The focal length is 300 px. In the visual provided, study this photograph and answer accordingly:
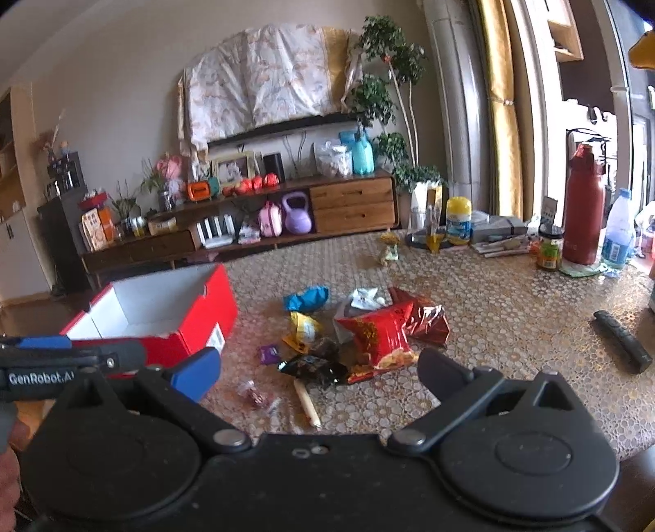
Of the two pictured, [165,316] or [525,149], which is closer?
[165,316]

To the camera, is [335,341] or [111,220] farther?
[111,220]

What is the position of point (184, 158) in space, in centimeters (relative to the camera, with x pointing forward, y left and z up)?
(191.0, 98.3, 86.4)

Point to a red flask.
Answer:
[583, 206]

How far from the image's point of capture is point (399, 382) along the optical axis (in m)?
0.357

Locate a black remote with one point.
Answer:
[622,341]

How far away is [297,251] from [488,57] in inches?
61.16

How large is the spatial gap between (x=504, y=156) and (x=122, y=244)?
262.8cm

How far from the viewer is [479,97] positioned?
4.468 ft

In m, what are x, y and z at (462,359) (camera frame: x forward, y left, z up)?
(0.368, -0.189, -0.108)

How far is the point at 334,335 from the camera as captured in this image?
46.4 centimetres

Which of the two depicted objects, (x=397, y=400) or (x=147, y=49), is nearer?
(x=397, y=400)

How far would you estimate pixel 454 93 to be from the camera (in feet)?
4.630

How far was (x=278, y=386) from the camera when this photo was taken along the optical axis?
0.384 meters

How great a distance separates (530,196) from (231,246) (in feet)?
6.224

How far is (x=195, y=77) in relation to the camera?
1.632m

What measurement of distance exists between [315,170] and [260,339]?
177.2 cm

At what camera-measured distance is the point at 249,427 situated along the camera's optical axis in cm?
32.5

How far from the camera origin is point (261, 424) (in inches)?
12.90
